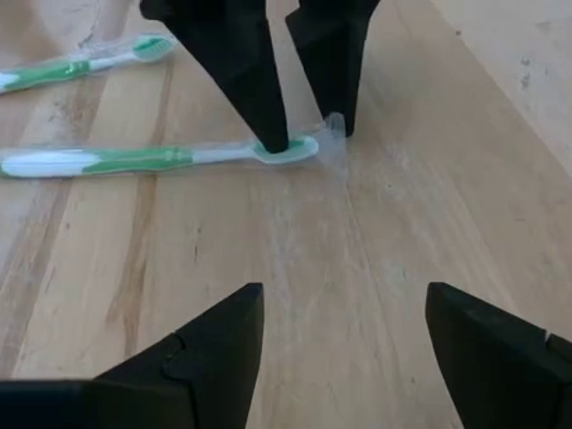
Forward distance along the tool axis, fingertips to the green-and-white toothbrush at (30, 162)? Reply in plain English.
The forward offset of the green-and-white toothbrush at (30, 162) from the gripper's fingertips along the tool axis is 126 mm.
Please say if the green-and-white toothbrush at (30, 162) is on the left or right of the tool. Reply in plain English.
Relative to my fingers, the green-and-white toothbrush at (30, 162) is on my left.
